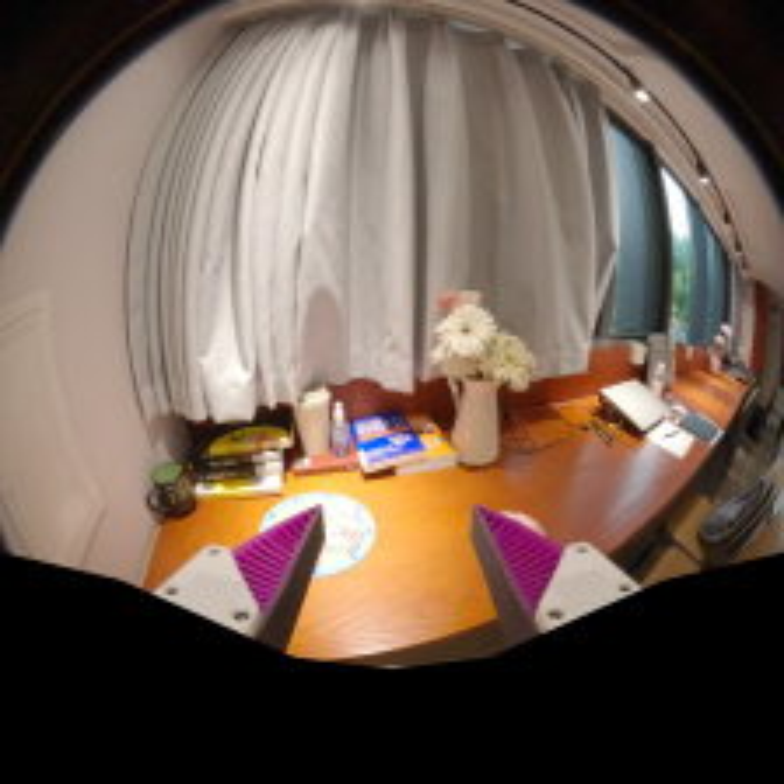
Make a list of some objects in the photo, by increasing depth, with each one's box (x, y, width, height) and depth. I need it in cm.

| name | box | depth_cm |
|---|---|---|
| dark green mug | [147, 462, 49, 56] | 47.1 |
| white flower | [434, 304, 63, 56] | 56.9 |
| white flower | [483, 332, 53, 60] | 57.6 |
| yellow magazine | [196, 469, 88, 31] | 60.8 |
| white flower | [441, 357, 39, 21] | 60.9 |
| yellow magazine | [203, 424, 91, 34] | 64.3 |
| white tumbler cup | [294, 385, 35, 70] | 64.6 |
| clear plastic bottle | [332, 402, 18, 56] | 67.6 |
| white flower vase | [452, 378, 48, 88] | 68.1 |
| blue book | [350, 410, 77, 62] | 71.9 |
| yellow magazine | [396, 413, 62, 63] | 73.2 |
| silver laptop | [598, 378, 70, 56] | 81.1 |

